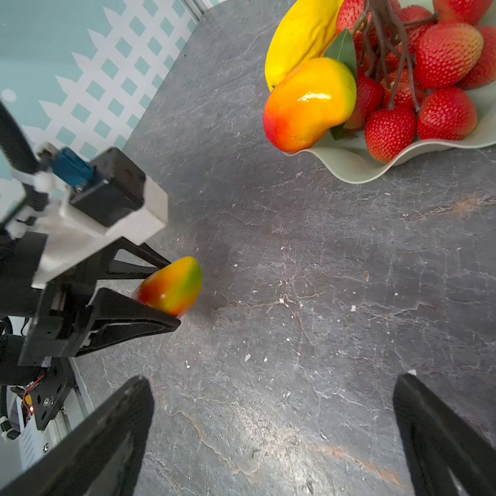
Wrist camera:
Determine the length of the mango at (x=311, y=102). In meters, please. 0.072m
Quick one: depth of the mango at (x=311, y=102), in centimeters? 18.7cm
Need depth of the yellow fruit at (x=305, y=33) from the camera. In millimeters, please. 229mm
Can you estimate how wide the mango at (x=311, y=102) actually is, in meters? 0.046m
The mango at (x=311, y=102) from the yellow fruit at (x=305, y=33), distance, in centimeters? 8.3cm
